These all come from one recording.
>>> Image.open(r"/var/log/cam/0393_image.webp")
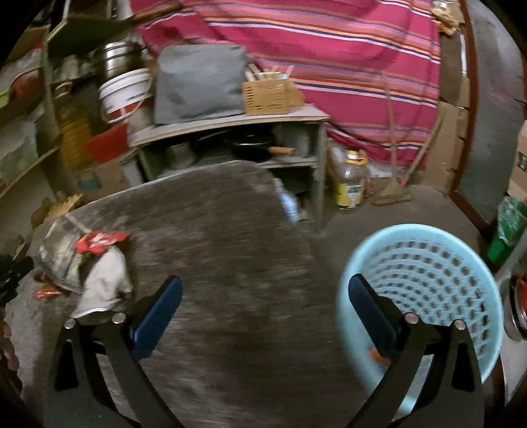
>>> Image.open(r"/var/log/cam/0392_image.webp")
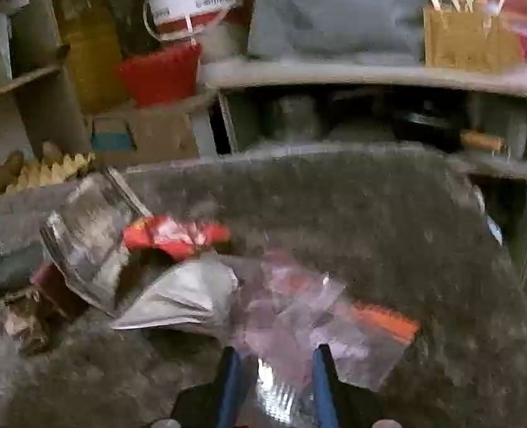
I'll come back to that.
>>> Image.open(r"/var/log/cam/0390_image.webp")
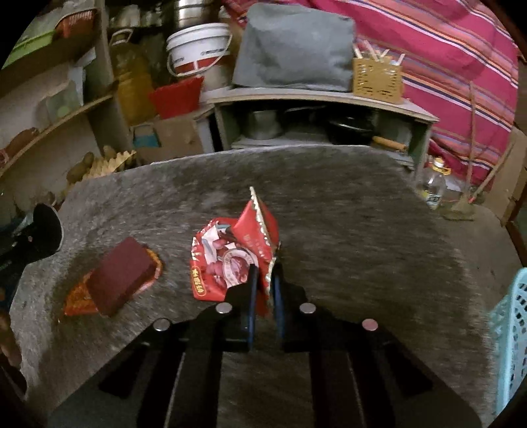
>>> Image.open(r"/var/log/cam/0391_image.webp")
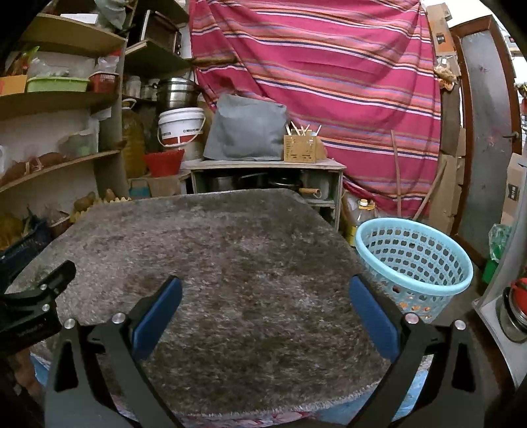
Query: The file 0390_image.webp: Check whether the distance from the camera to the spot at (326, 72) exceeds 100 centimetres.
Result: nope
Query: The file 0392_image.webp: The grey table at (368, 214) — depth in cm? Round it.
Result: 37
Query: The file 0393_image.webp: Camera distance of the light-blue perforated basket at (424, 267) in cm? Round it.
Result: 25
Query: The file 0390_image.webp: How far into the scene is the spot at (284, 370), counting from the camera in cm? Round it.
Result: 11
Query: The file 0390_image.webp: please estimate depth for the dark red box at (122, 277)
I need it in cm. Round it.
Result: 15
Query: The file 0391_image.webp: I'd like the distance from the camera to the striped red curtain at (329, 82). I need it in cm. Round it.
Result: 105
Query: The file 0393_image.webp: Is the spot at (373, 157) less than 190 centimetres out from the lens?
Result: yep
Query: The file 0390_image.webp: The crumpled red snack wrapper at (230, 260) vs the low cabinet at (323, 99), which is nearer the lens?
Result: crumpled red snack wrapper
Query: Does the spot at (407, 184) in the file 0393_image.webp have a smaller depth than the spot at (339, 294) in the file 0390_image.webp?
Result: nope
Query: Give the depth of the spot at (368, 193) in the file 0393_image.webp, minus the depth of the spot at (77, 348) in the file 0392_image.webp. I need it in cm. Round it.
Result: 86
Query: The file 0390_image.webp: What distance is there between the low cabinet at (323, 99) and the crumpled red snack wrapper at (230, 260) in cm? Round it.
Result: 56
